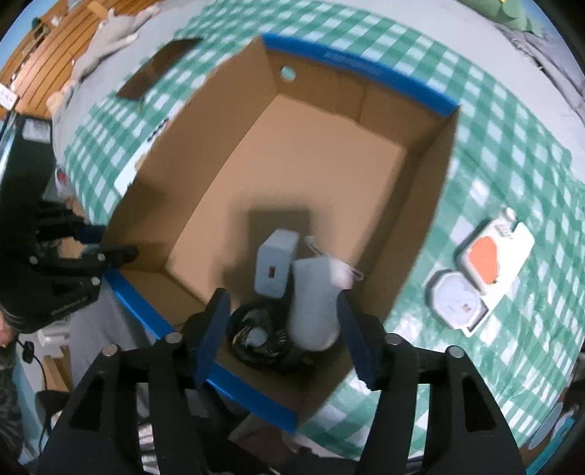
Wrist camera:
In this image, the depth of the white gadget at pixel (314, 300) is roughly 18.6 cm.
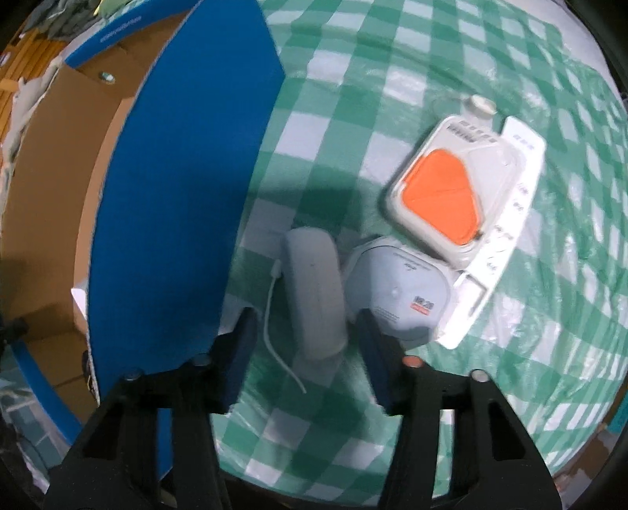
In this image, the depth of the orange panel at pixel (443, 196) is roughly 11.2 cm.
